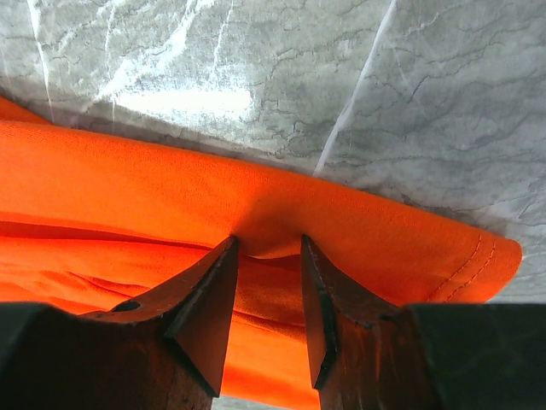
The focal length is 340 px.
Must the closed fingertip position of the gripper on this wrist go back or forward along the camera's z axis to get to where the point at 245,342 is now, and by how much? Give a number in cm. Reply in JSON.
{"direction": "forward", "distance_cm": 5.0}

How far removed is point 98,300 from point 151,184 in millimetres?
90

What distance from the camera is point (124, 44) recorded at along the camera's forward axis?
110 millimetres

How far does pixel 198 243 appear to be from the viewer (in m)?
0.15

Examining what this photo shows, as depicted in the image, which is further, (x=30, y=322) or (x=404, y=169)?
(x=404, y=169)

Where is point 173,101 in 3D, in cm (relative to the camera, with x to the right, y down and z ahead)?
(-3.8, -3.6, 11.9)

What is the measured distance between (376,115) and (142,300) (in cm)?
8.9

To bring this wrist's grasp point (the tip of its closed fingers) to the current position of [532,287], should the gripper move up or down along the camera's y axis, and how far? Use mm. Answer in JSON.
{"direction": "down", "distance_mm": 19}

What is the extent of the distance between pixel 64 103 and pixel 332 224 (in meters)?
0.11

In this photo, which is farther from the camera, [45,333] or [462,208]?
[462,208]

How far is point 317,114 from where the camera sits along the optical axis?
0.374 ft

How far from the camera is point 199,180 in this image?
0.13 m

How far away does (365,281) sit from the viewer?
0.15 metres

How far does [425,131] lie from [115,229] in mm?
139

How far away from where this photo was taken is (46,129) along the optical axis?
0.398 feet

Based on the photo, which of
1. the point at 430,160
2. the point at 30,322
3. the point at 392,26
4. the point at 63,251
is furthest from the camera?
the point at 63,251

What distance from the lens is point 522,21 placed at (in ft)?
0.29

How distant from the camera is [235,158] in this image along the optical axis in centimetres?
13.0

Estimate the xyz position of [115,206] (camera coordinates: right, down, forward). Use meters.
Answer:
(-0.071, 0.001, 0.144)

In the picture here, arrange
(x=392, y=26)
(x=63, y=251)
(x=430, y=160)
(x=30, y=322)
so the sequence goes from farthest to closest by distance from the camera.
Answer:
(x=63, y=251) → (x=430, y=160) → (x=392, y=26) → (x=30, y=322)

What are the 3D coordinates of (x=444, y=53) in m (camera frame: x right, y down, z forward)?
(0.048, -0.044, 0.097)

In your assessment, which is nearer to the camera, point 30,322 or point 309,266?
point 30,322

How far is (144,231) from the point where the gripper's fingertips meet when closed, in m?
0.06

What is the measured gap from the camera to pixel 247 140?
124mm

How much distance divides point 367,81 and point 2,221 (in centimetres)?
18.0

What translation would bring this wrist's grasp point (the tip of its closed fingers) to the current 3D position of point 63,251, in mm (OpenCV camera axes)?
(-99, 5, 10)

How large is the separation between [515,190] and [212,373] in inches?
4.74
